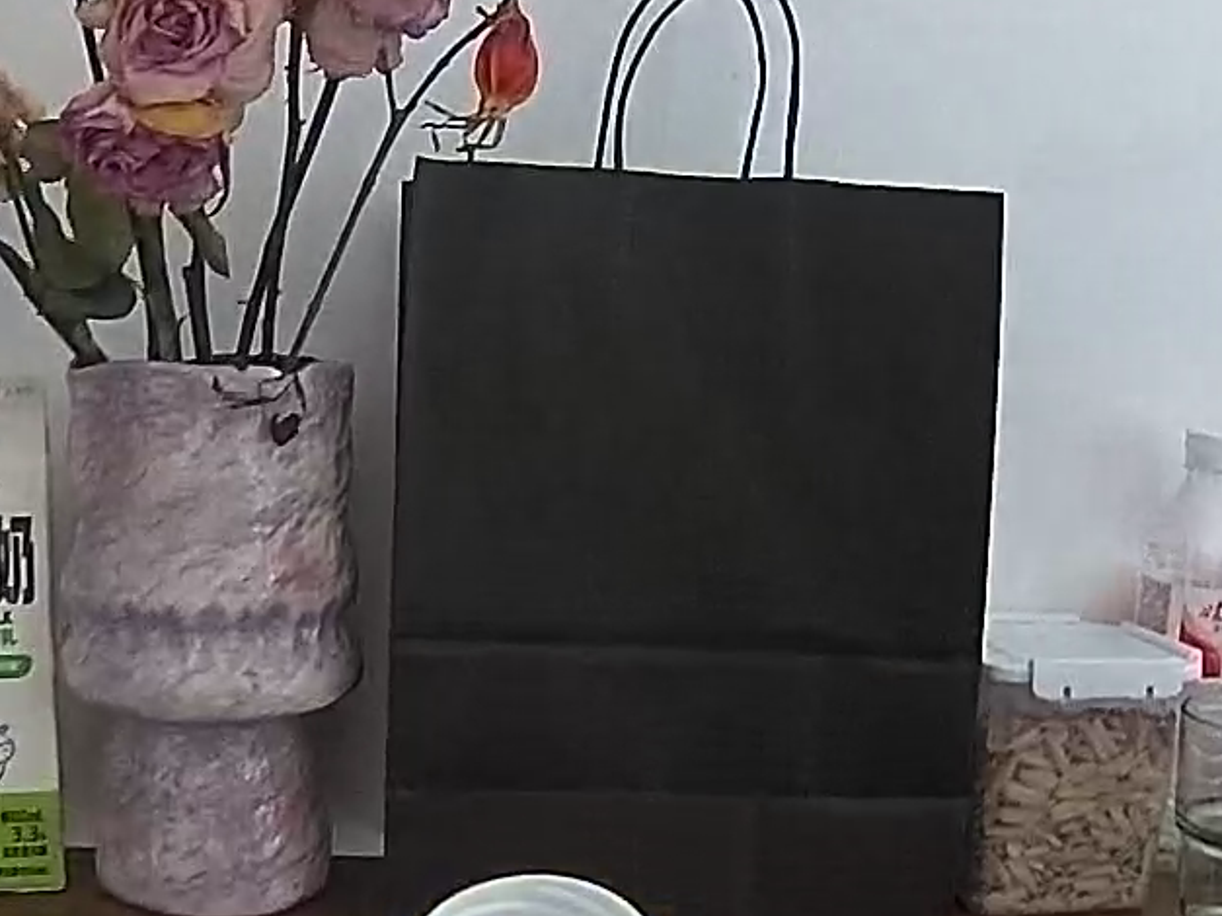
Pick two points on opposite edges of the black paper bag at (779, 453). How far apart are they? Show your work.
Physical span ≈ 24.9 cm
Edges: (397, 442), (990, 460)
Span in pixels = sqrt((990 - 397)^2 + (460 - 442)^2) = 593 px
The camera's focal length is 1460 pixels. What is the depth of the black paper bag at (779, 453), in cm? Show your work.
Depth = focal length * physical span / span in pixels = 1460 * 24.9 / 593 = 61.3 cm
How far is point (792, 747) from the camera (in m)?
0.617
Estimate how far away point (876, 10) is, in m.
0.674
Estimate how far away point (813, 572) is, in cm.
60.7
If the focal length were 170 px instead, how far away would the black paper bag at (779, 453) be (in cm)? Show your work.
Depth = focal length * physical span / span in pixels = 170 * 24.9 / 593 = 7.1 cm
